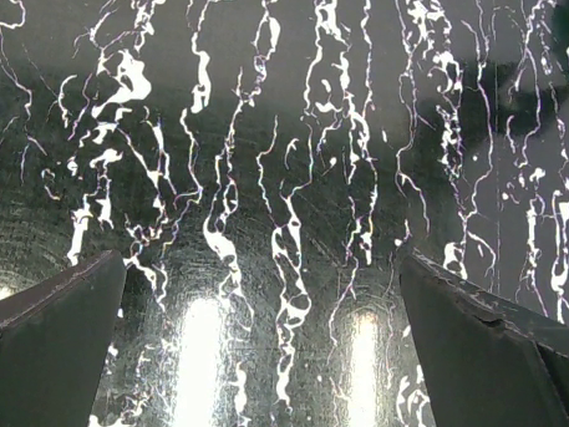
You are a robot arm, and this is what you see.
Question: Does the spot at pixel (421,289) appear deeper in the image than the spot at pixel (396,164)? Yes or no?
Answer: No

